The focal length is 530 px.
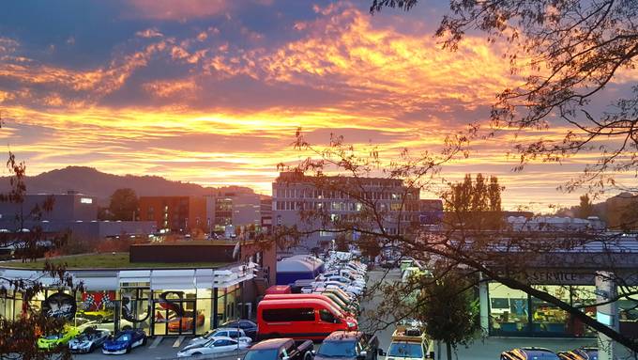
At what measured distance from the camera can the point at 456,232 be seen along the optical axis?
827 centimetres

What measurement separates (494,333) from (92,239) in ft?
181

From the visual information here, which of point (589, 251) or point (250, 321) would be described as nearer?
point (589, 251)

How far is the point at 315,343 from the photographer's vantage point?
2794 cm

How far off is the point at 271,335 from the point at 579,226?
2213 cm

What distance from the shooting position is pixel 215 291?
99.6ft

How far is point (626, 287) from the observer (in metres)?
7.82

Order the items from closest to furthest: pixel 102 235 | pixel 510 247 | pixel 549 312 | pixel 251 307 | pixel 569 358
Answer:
pixel 510 247 → pixel 569 358 → pixel 549 312 → pixel 251 307 → pixel 102 235

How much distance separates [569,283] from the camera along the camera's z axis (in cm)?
904

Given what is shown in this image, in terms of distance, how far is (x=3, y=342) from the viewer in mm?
7688

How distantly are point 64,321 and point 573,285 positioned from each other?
854 centimetres

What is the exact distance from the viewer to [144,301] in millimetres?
29969

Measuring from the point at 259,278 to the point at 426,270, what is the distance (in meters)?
31.4

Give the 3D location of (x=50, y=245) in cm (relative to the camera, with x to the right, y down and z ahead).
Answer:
(-446, 109, 881)

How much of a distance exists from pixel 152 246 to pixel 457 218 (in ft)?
98.3

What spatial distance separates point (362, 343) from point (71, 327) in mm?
17712

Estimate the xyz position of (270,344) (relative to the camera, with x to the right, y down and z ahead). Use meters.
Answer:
(-1.82, 6.20, 20.05)

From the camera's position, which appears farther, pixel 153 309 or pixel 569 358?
pixel 153 309

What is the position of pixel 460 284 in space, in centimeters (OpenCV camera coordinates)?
(278, 205, 1044)

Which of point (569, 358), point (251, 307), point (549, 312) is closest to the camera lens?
point (569, 358)

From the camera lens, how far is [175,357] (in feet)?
82.4

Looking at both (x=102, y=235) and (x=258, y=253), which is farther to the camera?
(x=102, y=235)

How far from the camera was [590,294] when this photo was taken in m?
9.52
